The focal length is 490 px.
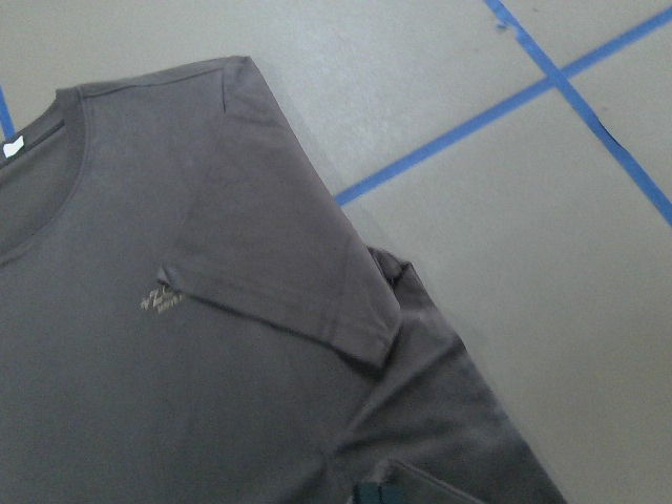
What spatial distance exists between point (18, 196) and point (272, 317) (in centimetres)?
24.0

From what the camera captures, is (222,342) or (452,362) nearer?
(452,362)

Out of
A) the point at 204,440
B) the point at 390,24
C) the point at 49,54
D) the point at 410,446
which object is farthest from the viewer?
the point at 49,54

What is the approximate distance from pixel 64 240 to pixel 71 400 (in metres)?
0.119

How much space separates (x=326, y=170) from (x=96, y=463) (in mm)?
249

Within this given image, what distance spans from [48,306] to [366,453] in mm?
248

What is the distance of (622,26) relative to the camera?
1.164 feet

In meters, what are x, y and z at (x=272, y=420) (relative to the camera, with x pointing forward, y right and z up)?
(0.302, -0.040, -0.106)

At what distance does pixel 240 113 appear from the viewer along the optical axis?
1.216 ft

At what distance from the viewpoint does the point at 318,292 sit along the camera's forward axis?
321 millimetres

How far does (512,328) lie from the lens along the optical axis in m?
0.306

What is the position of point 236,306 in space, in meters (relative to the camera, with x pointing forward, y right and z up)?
(0.327, -0.068, -0.038)

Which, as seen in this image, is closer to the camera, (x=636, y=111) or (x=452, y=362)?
(x=452, y=362)

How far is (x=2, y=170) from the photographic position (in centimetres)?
39.8

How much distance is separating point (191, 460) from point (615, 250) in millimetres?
300

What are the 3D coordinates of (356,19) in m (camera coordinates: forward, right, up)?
(0.392, 0.015, 0.187)

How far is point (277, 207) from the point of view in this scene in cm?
34.2

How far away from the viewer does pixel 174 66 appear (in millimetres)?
404

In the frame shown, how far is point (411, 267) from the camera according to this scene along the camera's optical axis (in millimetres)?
323

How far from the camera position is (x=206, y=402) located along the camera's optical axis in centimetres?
31.2

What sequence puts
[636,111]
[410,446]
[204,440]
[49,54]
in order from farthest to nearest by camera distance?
[49,54] > [636,111] > [204,440] > [410,446]

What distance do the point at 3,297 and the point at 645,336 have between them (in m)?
0.439

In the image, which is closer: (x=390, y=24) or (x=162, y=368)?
(x=162, y=368)
